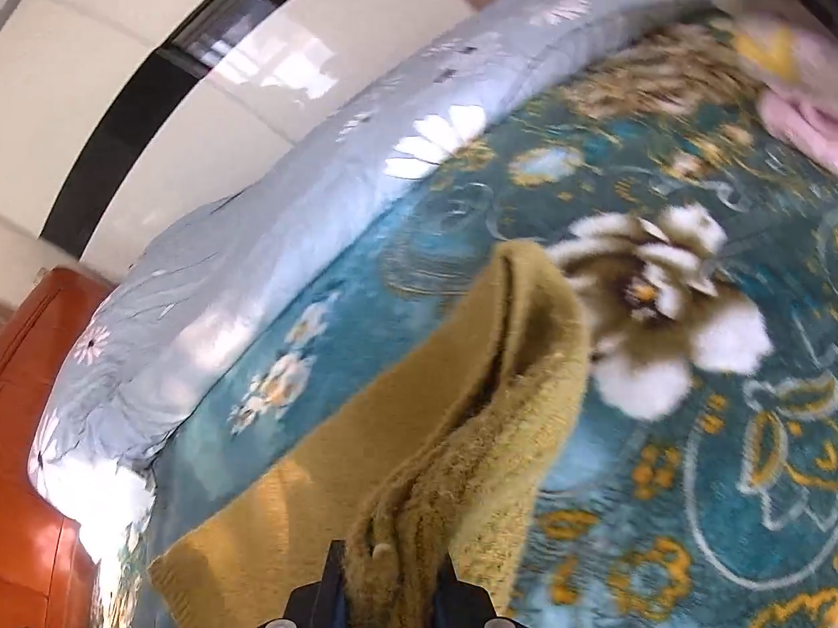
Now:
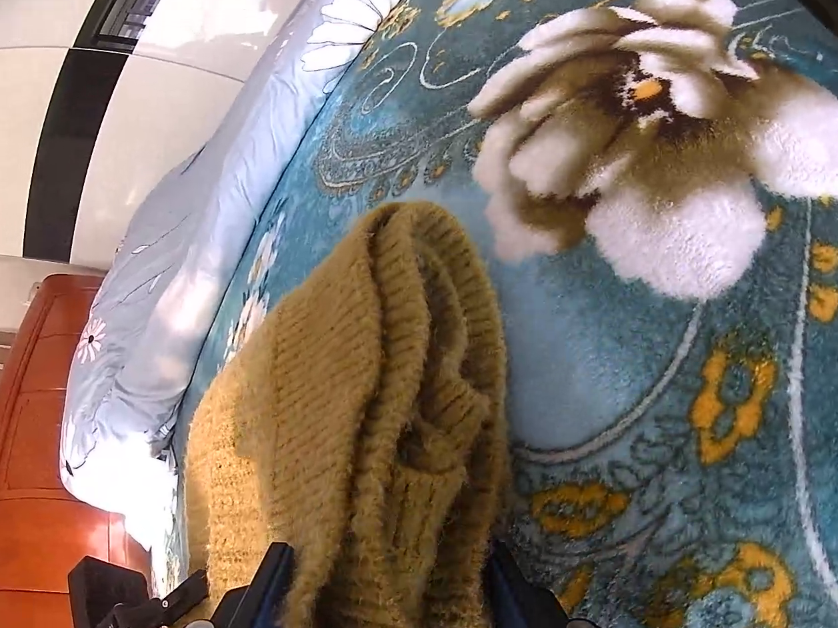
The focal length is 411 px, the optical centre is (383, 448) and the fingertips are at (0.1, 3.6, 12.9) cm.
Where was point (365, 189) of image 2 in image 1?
[430, 300]
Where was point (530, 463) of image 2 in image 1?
[542, 498]
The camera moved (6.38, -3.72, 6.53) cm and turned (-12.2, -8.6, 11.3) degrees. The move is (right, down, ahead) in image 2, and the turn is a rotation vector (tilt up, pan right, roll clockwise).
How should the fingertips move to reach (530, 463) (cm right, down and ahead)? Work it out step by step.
In image 1: (542, 498)
Lens distortion: small
With the camera's turn undone = (542, 498) rotated by (12.2, 8.6, -11.3) degrees = (617, 370)
Shift in y = 370 - 463 = -93 px
Pixels from centre = 370 - 448 = -78 px
Depth = (focal length * move down - pixels from centre * move ahead) / shift = (411 * (-3.72) - (-78) * 6.53) / (-93) = (-1528.92 - (-509.34)) / (-93) = -1019.58 / (-93) = 11.0 cm
Right of the camera ≈ 4.1 cm
Down from the camera ≈ 0.4 cm
Offset = (right, down, depth) - fingertips = (4.1, 0.4, 11.0) - (0.1, 3.6, 12.9) = (4.0, -3.2, -1.9) cm
Between the fingers? no
